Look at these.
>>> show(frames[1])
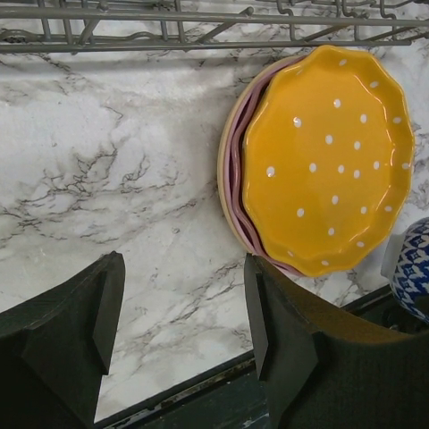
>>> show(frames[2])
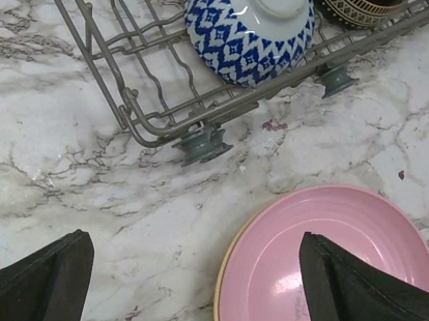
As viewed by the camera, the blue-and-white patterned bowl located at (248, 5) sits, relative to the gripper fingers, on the right.
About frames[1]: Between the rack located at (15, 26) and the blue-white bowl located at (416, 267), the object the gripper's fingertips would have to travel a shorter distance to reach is the rack.
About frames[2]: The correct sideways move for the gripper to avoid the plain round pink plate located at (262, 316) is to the left.
